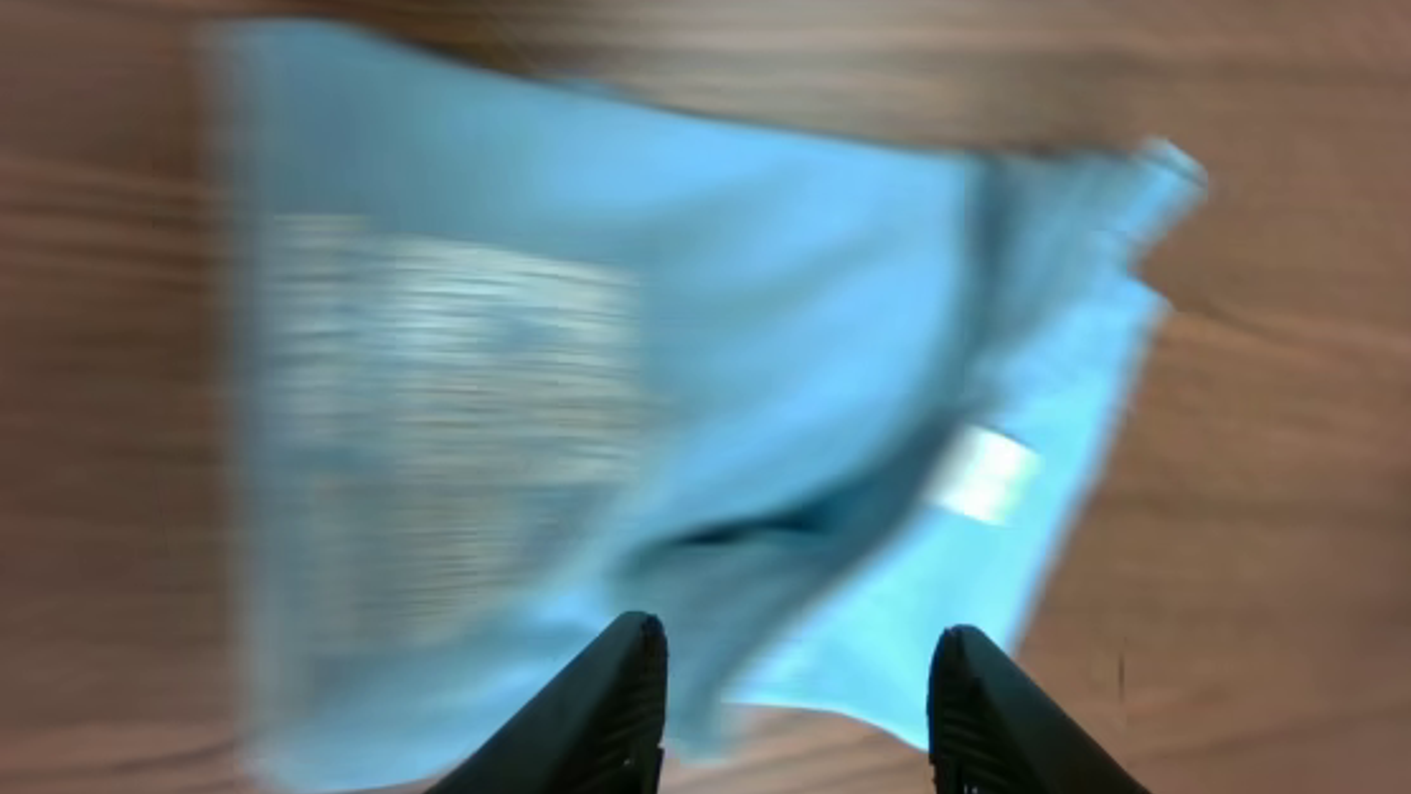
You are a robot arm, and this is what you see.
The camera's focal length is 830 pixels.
How much jaw opening does the white label at x=990, y=465 require? Report lengths in meters. Number only.

0.029

Where along the depth axis is the white label at x=990, y=465, counting from the camera? Report lengths in meters. Number only.

0.261

